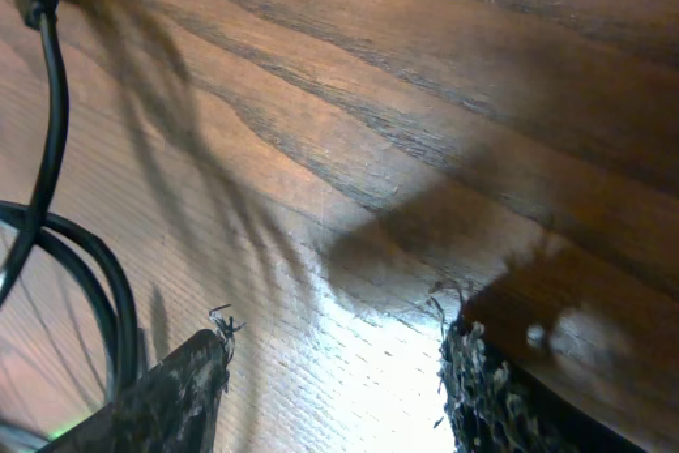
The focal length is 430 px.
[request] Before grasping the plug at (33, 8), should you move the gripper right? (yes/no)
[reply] No.
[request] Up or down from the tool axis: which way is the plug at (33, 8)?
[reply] Up.
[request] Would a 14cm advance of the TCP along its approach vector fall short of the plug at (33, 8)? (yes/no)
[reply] No.
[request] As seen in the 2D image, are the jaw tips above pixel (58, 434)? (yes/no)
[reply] Yes.
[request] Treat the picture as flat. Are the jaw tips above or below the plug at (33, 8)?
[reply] Below.
